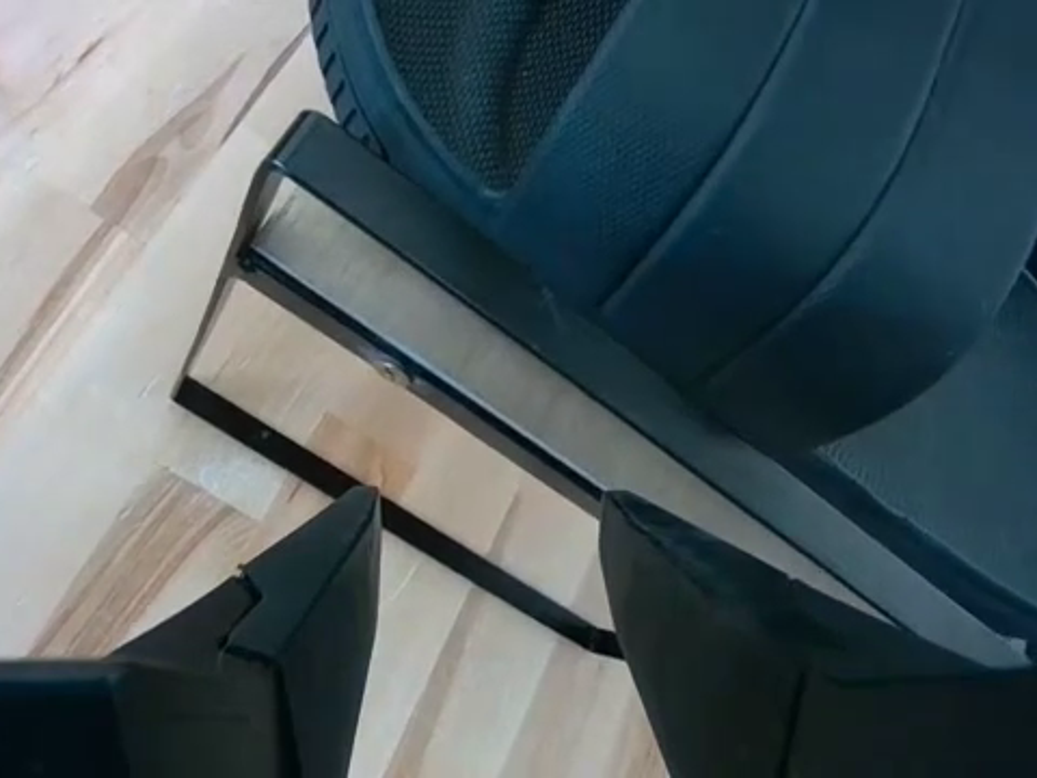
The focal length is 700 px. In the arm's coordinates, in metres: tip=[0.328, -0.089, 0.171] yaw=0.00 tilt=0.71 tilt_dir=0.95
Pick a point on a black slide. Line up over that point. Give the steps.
Black slide: at (761, 171)
Spot straight below the gripper: (257, 534)
Gap right in the picture ~ 0.020 m
Gap up in the picture ~ 0.045 m
Picture right, in the arm's axes = (cos(yaw), sin(yaw)) = (cos(0.00), sin(0.00)) = (1.000, 0.000)
Picture up, in the arm's axes = (-sin(yaw), cos(yaw)) = (0.000, 1.000)
Move = gap right * picture right + gap up * picture up = 0.020 * (1.000, 0.000) + 0.045 * (0.000, 1.000) = (0.020, 0.045) m
Goal = tip + move = (0.328, -0.089) + (0.020, 0.045) = (0.348, -0.044) m
Length of the move = sqrt(0.020**2 + 0.045**2) = 0.049 m
Lined up before the move (within 0.02 m)? 0.049 >= 0.02, so no
